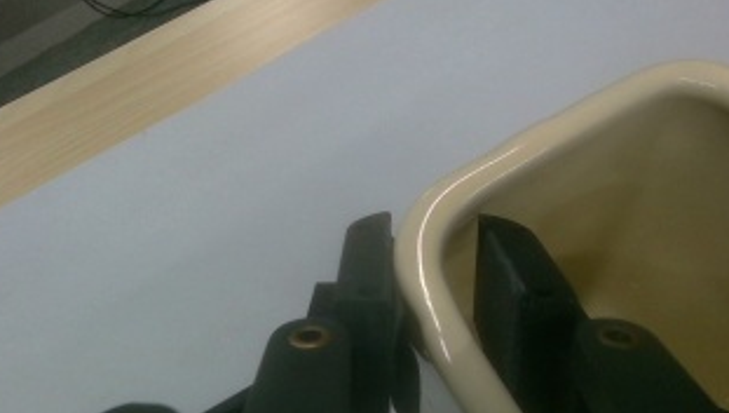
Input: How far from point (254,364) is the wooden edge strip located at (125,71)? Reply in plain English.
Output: Roughly 23.6 cm.
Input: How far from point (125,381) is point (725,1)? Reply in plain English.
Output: Roughly 41.3 cm.
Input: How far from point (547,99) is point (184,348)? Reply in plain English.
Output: Roughly 23.7 cm.
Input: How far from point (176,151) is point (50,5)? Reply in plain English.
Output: Roughly 138.0 cm.
